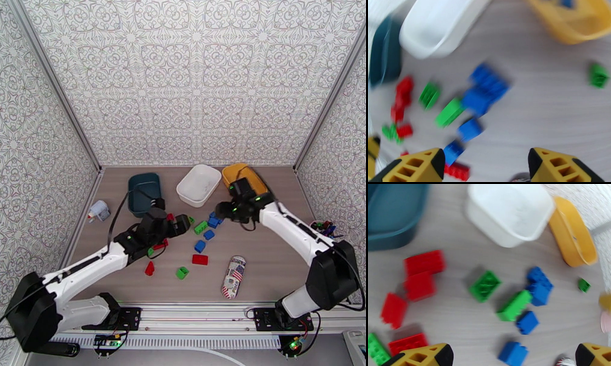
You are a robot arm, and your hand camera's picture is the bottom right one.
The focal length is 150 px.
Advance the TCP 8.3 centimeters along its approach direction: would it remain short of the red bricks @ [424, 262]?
Yes.
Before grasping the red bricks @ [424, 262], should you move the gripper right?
No.
